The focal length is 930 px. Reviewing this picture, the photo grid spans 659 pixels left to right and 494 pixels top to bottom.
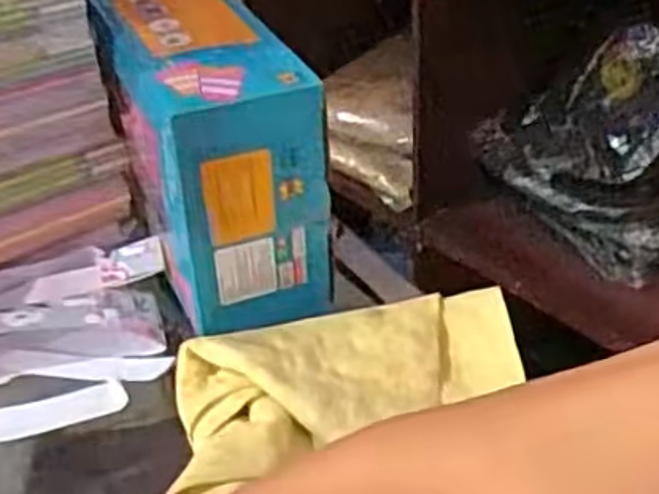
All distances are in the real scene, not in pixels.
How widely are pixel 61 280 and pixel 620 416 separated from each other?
1.438 ft

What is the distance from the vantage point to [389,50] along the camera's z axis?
0.992 metres

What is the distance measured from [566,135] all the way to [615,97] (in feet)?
0.176

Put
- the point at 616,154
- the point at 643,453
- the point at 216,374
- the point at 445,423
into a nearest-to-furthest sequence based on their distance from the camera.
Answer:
the point at 643,453
the point at 445,423
the point at 216,374
the point at 616,154

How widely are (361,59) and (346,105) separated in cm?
6.4

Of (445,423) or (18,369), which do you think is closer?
(445,423)

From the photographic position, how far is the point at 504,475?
19.6cm

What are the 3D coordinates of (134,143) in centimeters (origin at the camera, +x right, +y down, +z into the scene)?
(-11.6, -6.1, 56.7)

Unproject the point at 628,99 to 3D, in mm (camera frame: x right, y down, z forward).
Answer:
(260, -128, 806)

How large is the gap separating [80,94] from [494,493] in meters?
0.413

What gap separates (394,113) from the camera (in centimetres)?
95.0

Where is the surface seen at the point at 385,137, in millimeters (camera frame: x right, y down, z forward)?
(57, -110, 943)

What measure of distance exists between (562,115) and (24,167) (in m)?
0.492

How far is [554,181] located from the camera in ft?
2.622

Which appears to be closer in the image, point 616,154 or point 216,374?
point 216,374

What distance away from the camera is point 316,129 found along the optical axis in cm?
49.2

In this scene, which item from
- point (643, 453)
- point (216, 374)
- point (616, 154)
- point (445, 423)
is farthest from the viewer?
point (616, 154)

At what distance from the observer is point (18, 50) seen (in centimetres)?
51.3

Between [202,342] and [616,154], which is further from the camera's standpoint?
[616,154]

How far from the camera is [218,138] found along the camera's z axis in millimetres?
476

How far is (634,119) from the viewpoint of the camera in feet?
2.610

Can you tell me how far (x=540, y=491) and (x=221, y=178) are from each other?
32.0 centimetres

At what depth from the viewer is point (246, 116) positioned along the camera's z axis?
474mm
